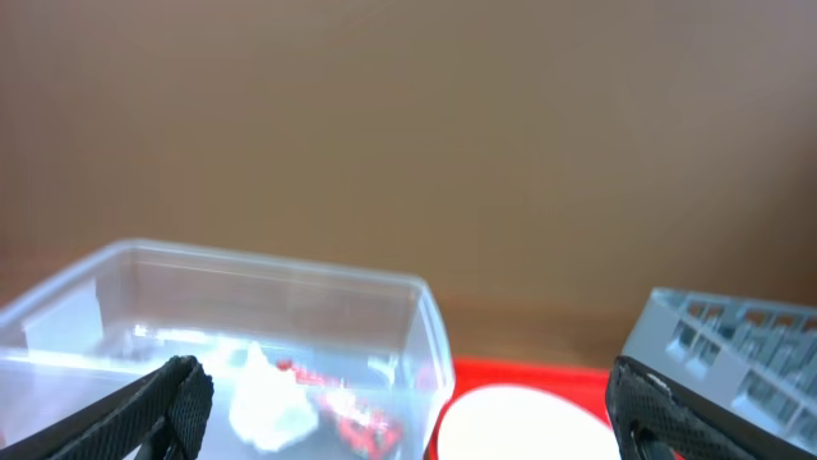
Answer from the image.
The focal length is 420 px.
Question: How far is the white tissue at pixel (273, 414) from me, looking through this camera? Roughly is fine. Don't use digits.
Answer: two hundred eighty millimetres

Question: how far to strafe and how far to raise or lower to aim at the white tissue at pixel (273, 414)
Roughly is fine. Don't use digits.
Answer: left: ninety-two millimetres; down: one hundred sixty-two millimetres

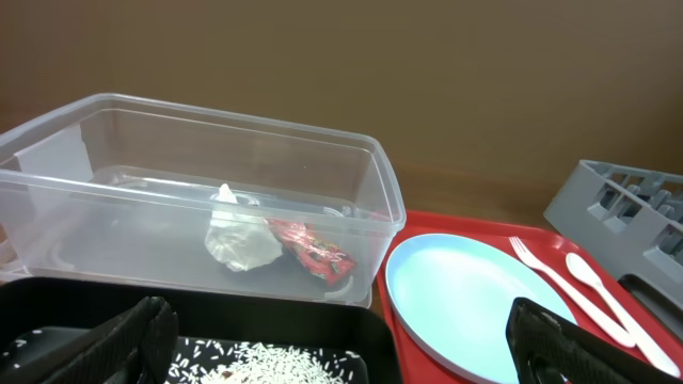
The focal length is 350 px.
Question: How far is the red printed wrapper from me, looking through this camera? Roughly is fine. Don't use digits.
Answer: two hundred seventy-nine millimetres

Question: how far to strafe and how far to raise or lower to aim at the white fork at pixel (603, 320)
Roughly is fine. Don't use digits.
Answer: right: two hundred sixty-seven millimetres; down: one hundred ninety-nine millimetres

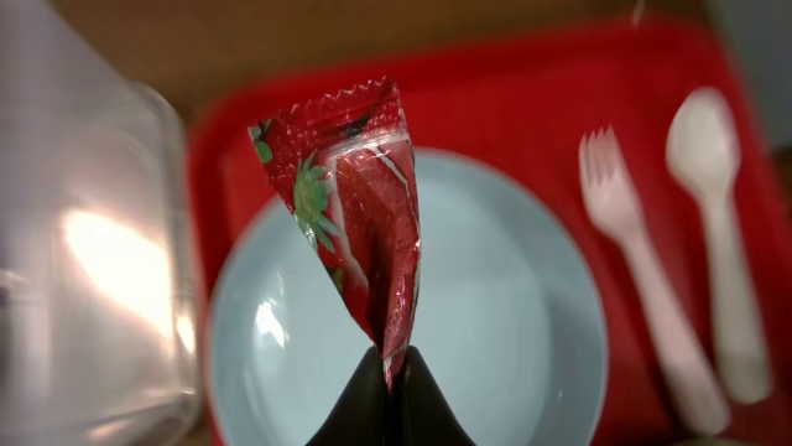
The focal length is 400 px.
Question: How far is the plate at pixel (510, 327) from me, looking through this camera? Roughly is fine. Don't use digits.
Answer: two hundred two millimetres

